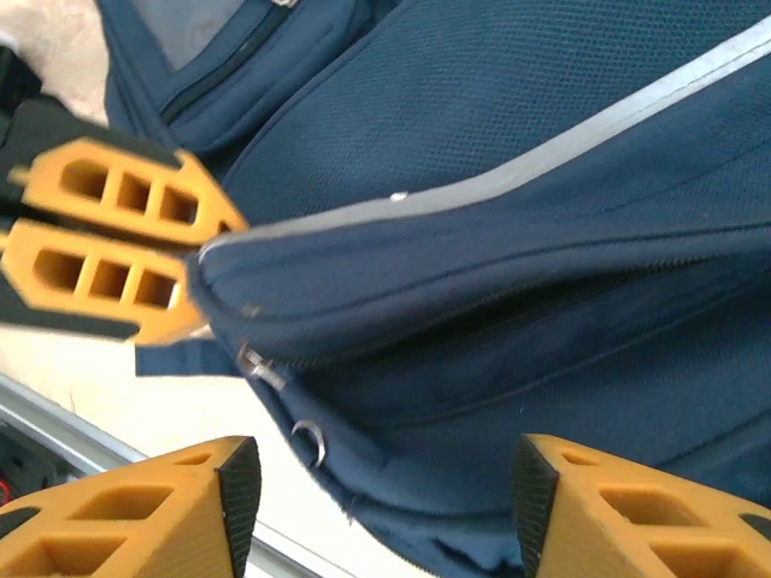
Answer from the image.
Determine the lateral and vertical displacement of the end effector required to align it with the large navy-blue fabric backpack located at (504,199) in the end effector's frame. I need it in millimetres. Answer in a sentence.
Move the gripper 33 mm right and 34 mm up.
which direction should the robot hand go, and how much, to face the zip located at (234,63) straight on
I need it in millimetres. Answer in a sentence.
I'd say 73 mm left and 66 mm up.
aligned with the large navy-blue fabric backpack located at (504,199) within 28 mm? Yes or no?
No
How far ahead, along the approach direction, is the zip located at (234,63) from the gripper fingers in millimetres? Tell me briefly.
About 177 mm along the axis.
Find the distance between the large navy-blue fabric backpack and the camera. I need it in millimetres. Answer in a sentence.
The depth is 135 mm.
